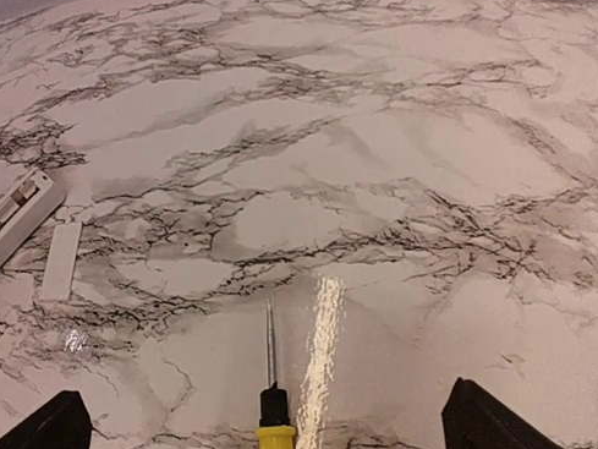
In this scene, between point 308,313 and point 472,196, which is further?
point 472,196

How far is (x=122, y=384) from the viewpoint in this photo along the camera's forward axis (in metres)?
0.21

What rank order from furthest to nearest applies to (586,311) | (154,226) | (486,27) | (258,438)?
1. (486,27)
2. (154,226)
3. (586,311)
4. (258,438)

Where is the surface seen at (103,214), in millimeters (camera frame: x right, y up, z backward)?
(-136, 6, -273)

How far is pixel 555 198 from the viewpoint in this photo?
0.25 metres

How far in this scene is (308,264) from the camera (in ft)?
0.79

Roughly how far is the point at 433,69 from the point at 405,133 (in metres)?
0.09

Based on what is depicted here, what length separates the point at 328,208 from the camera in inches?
10.24

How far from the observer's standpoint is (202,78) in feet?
1.13

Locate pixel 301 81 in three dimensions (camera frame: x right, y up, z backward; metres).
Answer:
(0.003, 0.116, -0.330)

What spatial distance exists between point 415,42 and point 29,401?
0.41 meters

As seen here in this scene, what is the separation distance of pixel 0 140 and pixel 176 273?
0.26 m

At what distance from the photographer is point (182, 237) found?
0.26 metres

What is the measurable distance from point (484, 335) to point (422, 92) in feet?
0.63

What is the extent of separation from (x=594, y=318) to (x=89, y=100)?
43.2 cm

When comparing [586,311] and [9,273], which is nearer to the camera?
[586,311]

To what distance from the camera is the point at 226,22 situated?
1.301 feet

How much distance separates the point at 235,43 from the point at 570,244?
0.33 meters

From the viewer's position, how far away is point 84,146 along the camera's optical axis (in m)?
0.32

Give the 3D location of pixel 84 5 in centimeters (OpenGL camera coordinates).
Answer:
(-29.8, 30.9, -48.6)

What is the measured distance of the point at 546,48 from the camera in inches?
13.28

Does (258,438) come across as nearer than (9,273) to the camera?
Yes

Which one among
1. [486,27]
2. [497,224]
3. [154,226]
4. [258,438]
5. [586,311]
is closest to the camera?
[258,438]
